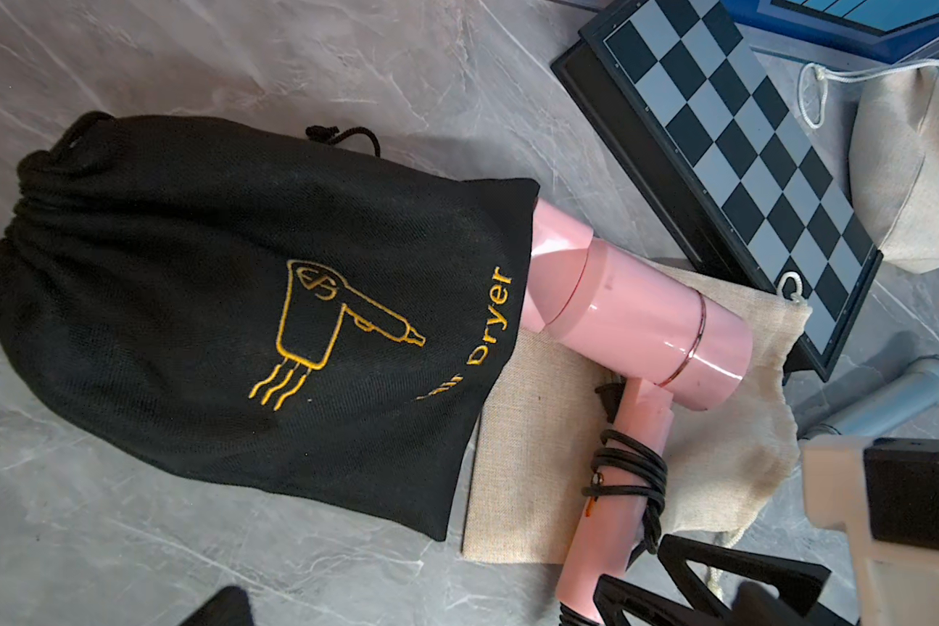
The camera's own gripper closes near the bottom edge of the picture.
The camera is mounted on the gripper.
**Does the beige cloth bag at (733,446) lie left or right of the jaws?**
Hmm, right.

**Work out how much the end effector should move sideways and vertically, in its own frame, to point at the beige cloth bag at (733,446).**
Move 179mm right and 145mm down.

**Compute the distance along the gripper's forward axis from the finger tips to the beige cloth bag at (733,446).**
The beige cloth bag at (733,446): 226mm.

